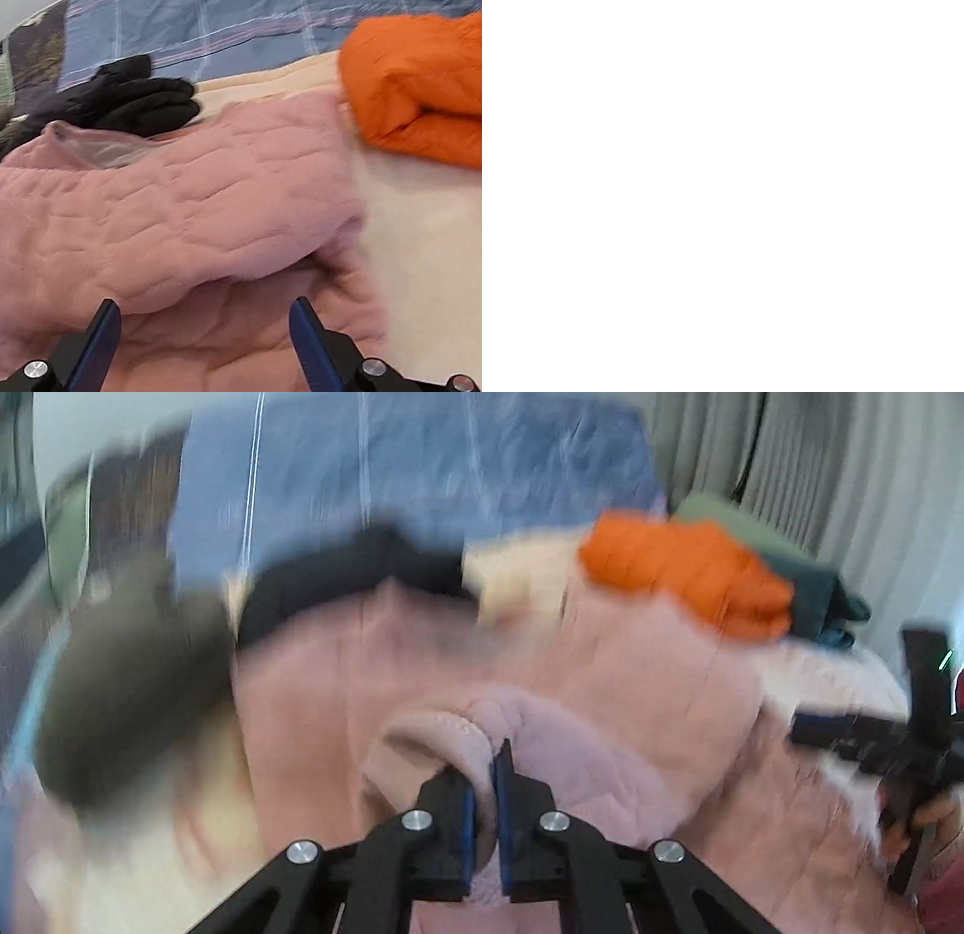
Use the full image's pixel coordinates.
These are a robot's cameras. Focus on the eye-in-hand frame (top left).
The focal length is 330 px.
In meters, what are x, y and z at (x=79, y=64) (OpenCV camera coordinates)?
(-0.560, -0.482, 0.994)

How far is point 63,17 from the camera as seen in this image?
1.014m

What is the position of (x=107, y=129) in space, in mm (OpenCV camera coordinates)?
(-158, -82, 362)

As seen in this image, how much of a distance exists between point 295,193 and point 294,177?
0.045 ft

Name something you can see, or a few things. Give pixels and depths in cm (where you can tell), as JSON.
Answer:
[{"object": "black garment", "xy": [138, 99], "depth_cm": 39.1}, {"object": "large pink quilted garment", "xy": [159, 215]}, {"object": "folded orange puffer jacket", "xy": [457, 99], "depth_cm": 20.3}]

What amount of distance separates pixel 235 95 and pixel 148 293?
52.6 cm

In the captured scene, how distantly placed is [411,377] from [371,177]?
0.517 ft

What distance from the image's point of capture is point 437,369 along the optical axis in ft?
0.415

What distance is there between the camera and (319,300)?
0.157 metres

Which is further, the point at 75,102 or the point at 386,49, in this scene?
the point at 75,102

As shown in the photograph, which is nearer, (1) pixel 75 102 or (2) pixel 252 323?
(2) pixel 252 323

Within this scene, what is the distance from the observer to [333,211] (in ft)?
0.545

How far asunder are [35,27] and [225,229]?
56.89 inches

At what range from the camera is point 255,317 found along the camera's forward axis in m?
0.165

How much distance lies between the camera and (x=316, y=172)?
0.184 m

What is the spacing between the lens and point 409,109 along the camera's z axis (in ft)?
0.729

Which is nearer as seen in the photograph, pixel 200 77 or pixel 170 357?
pixel 170 357

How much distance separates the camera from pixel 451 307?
149 mm
